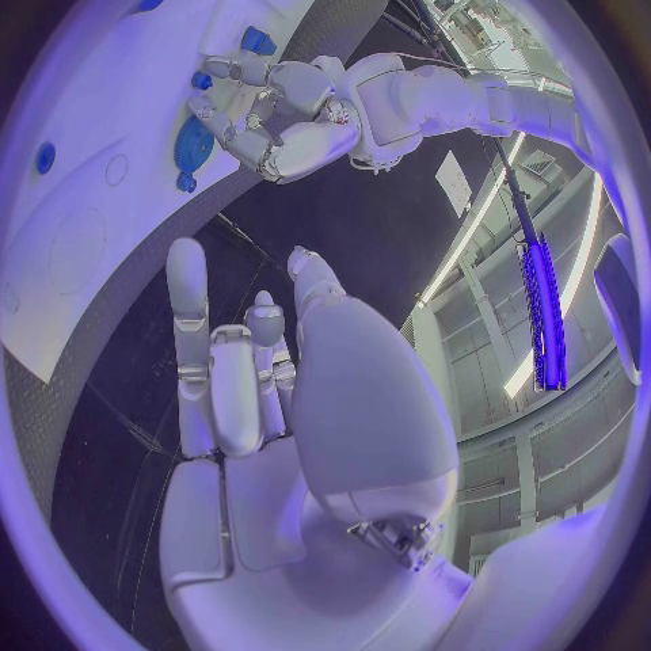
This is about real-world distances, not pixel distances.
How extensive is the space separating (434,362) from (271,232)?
2288mm

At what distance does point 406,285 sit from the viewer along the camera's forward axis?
1.058 metres

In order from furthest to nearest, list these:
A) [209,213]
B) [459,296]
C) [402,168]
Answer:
[459,296] > [402,168] > [209,213]

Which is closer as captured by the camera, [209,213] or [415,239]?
[209,213]

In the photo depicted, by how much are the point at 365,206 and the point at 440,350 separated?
7.692 ft

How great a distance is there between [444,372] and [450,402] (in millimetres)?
356

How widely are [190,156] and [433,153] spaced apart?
118.0cm

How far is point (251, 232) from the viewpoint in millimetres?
904

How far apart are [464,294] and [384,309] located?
100.21 inches

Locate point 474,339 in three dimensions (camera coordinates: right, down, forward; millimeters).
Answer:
(2393, 178, 2229)

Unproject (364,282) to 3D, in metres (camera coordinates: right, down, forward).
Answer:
(0.266, -0.201, 1.051)

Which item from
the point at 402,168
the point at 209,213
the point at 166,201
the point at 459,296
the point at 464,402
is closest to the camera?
the point at 166,201

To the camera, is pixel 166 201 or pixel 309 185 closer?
pixel 166 201

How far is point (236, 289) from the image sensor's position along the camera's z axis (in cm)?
82.4

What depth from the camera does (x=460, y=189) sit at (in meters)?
0.823

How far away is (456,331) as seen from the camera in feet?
8.309

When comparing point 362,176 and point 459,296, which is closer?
point 362,176

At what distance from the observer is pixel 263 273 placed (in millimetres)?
935

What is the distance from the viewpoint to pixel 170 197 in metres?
0.162

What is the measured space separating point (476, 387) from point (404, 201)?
2.360m

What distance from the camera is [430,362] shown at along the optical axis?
6.619 ft

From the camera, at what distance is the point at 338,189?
2.773ft

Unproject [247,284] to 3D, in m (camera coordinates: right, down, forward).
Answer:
(-0.356, -0.164, 0.865)
